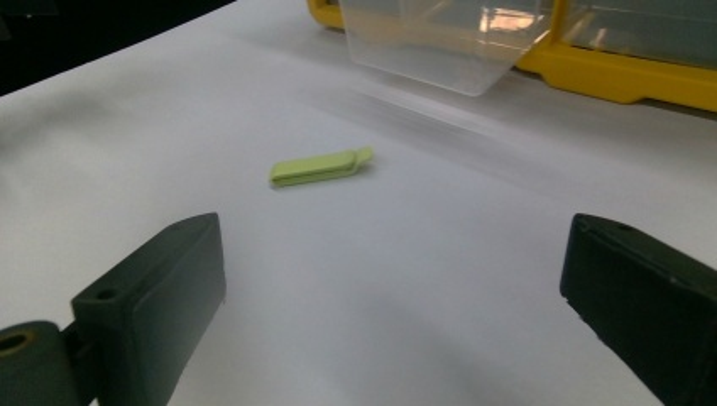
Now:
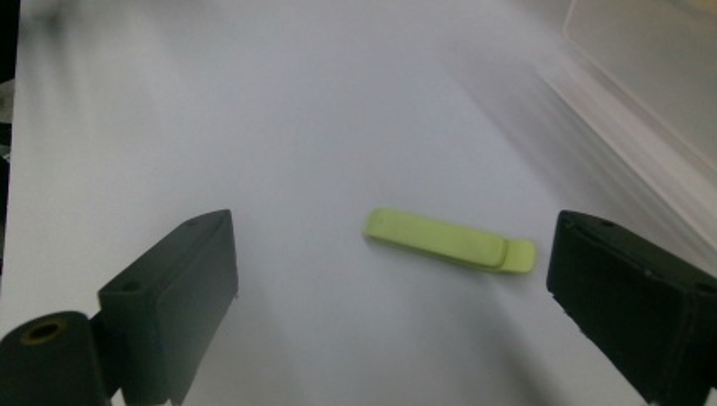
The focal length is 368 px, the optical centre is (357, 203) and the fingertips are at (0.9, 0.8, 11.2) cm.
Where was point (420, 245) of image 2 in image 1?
[306, 170]
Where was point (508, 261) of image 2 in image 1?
[358, 159]
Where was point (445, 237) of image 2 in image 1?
[319, 162]
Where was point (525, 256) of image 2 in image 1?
[366, 154]
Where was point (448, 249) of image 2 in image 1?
[322, 166]
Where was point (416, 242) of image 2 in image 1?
[303, 169]
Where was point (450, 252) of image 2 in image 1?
[323, 167]
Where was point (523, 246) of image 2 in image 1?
[364, 150]
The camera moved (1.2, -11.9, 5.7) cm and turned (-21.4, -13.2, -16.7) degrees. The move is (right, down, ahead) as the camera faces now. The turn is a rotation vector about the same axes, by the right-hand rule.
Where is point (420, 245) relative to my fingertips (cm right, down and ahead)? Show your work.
Match in image 1: (306, 170)
Lens distortion: small
Without the rotation = (306, 170) rotated by (21.4, 13.2, 16.7) degrees = (425, 19)
Parallax in y = 19 − 245 = -226 px
Pixels from centre = 19 − 203 = -184 px
Depth = (focal length × move down − pixels from centre × move ahead) ÷ parallax = (368 × (-11.9) − (-184) × 5.7) ÷ (-226) = (-4379.2 − (-1048.8)) ÷ (-226) = -3330.4 ÷ (-226) = 14.7 cm
Right of the camera = (x − centre x) × depth ÷ focal length = (420 − 357) × 14.7 ÷ 368 = 2.5 cm
Down from the camera = (y − centre y) × depth ÷ focal length = (245 − 203) × 14.7 ÷ 368 = 1.7 cm
From the fingertips = (right, down, depth) − fingertips = (2.5, 1.7, 14.7) − (0.9, 0.8, 11.2) = (1.6, 0.9, 3.5) cm
Would the fingertips close on that exact spot? no
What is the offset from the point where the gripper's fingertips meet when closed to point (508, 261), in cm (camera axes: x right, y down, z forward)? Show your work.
Match in image 1: (358, 159)
Lens distortion: small
Without the rotation = (358, 159) rotated by (21.4, 13.2, 16.7) degrees = (487, 19)
Parallax in y = 19 − 261 = -242 px
Pixels from centre = 19 − 203 = -184 px
Depth = (focal length × move down − pixels from centre × move ahead) ÷ parallax = (368 × (-11.9) − (-184) × 5.7) ÷ (-242) = (-4379.2 − (-1048.8)) ÷ (-242) = -3330.4 ÷ (-242) = 13.8 cm
Right of the camera = (x − centre x) × depth ÷ focal length = (508 − 357) × 13.8 ÷ 368 = 5.7 cm
Down from the camera = (y − centre y) × depth ÷ focal length = (261 − 203) × 13.8 ÷ 368 = 2.2 cm
From the fingertips = (right, down, depth) − fingertips = (5.7, 2.2, 13.8) − (0.9, 0.8, 11.2) = (4.8, 1.4, 2.6) cm
Would the fingertips close on that exact spot? no
